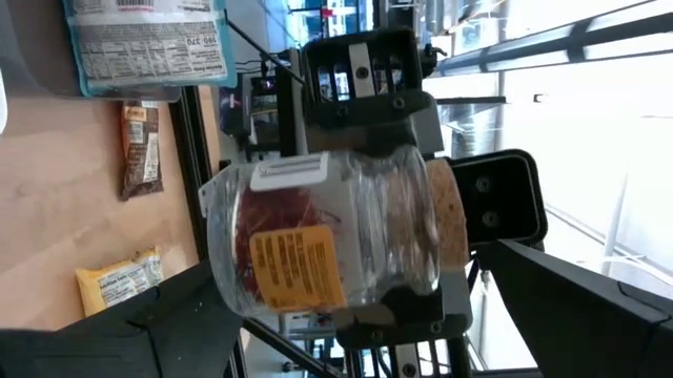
[request] How far to the side of the end effector does the grey bin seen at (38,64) lie?
[reply] It comes to 0.263 metres to the left.
[request] Left or right: where is the cork lid relative to the jaws?
[reply] Right, I think.
[request] What advance is still needed to bring the fingertips level with the grey bin?
[reply] Roughly 0.204 metres.
